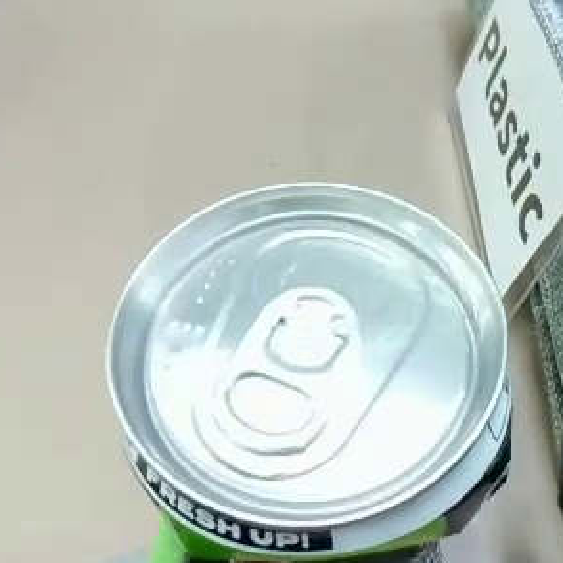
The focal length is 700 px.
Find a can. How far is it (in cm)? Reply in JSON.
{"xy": [309, 341], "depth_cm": 9.1}
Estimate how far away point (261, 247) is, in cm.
9.9
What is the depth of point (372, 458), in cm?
8.3
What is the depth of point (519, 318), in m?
0.238
